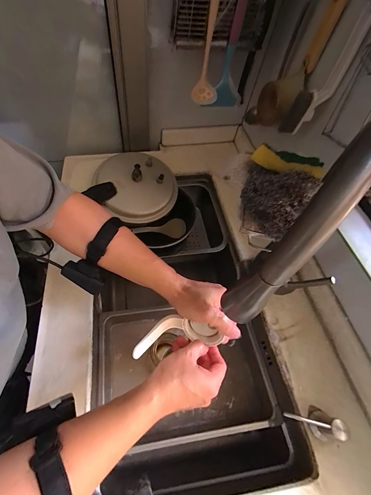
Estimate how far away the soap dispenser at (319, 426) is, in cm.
37.8
